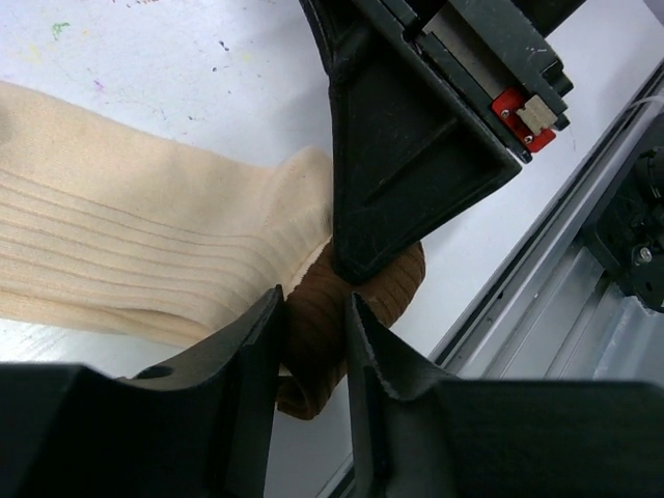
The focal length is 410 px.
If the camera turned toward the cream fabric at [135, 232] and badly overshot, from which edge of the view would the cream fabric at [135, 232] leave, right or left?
right
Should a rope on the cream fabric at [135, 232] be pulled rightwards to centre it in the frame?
yes
